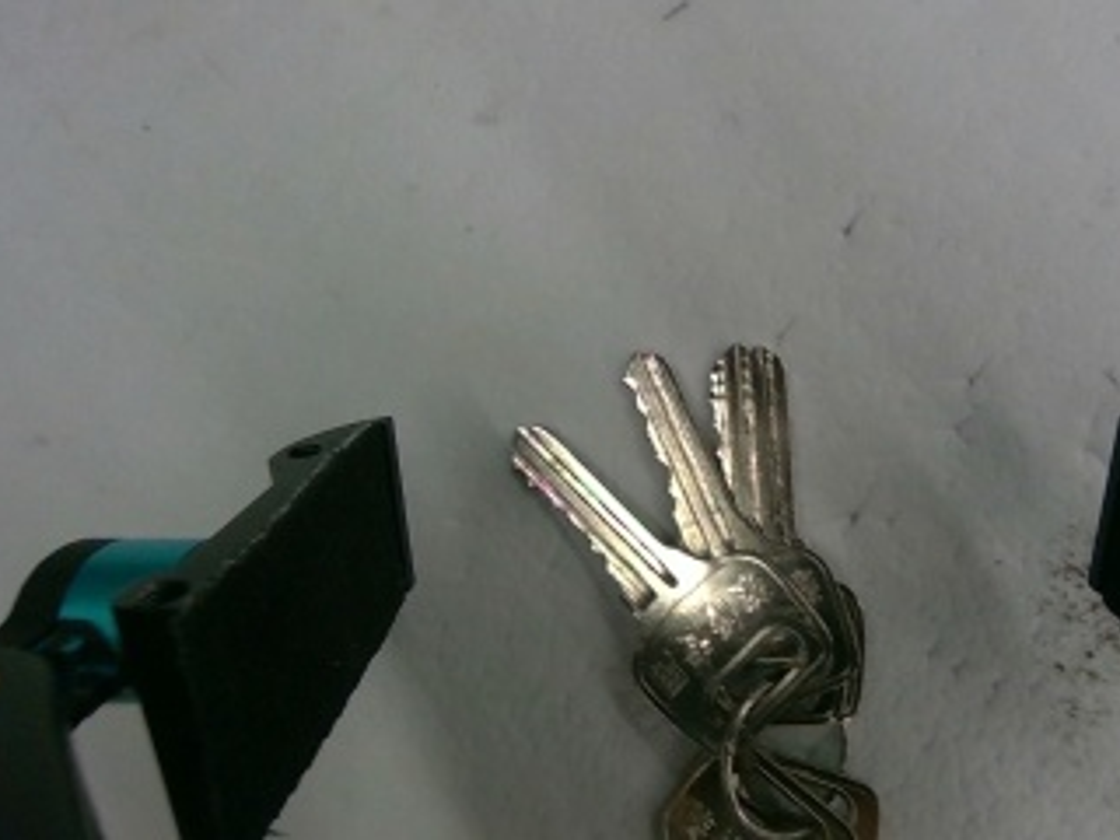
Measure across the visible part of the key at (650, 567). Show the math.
Real span ≈ 5.1 cm
Edge pixels: (523, 428), (774, 702)
Span in pixels = √((774 − 523)² + (702 − 428)²) = 372 px
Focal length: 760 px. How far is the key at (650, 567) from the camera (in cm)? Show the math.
Distance from the camera = focal length × real span / span in pixels = 760 × 5.1 / 372 = 10.4 cm
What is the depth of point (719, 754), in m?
0.103
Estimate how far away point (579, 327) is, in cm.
11.2
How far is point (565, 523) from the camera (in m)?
0.109
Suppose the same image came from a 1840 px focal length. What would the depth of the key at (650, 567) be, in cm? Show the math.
Distance from the camera = focal length × real span / span in pixels = 1840 × 5.1 / 372 = 25.2 cm
